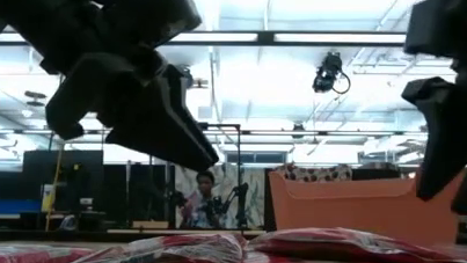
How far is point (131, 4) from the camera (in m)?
0.262
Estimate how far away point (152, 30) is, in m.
0.264
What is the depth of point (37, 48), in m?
0.285
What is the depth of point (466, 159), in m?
0.296
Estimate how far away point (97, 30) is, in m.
0.272
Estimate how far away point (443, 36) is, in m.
0.232
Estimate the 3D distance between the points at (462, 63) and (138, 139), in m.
0.243
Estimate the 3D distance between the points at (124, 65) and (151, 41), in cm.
9.2
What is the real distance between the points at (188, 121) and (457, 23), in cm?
19.7
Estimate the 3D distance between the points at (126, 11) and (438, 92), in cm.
24.9
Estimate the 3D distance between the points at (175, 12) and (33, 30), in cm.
10.6
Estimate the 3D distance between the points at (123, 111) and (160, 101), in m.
0.027
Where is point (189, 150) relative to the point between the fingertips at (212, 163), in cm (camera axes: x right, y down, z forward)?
-1.7, -0.9, -2.4
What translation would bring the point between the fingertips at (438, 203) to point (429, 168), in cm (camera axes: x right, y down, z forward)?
0.2, -2.6, 1.6
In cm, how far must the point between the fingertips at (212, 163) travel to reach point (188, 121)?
4.3
